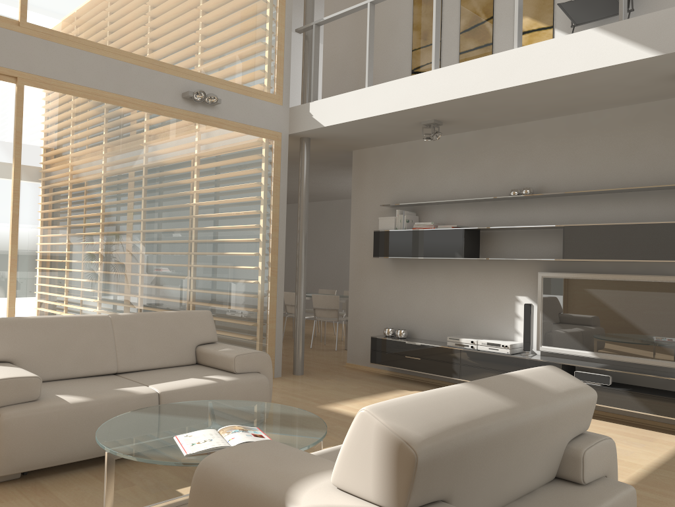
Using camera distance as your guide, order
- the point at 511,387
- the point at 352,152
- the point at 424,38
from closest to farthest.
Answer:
the point at 511,387, the point at 424,38, the point at 352,152

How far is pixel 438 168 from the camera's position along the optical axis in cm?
643

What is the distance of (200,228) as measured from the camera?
574cm

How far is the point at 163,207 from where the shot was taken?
546 cm

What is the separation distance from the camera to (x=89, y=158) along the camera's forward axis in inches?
196

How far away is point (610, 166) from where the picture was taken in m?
5.14

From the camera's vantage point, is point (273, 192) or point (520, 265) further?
point (273, 192)

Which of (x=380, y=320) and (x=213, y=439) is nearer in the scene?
(x=213, y=439)

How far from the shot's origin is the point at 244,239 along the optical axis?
20.1 feet

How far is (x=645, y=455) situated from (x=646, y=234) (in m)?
1.69

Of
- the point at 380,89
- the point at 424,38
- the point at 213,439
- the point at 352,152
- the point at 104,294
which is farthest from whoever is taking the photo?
the point at 352,152

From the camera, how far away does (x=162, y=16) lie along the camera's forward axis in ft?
17.9

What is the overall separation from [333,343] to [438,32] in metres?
5.46

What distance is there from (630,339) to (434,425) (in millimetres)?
3880

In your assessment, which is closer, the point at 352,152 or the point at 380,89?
the point at 380,89

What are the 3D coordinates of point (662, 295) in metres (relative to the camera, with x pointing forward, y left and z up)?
(4.73, -2.63, -0.34)

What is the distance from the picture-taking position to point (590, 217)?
5.24 m

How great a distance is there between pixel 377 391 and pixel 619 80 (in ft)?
11.6

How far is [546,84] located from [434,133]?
4.52ft

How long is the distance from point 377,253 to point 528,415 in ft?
15.3

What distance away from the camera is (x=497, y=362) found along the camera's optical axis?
18.1 ft

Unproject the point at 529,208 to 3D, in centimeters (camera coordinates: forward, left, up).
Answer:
(566, -186, 44)

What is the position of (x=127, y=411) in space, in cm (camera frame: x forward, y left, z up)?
(358, 128, -97)
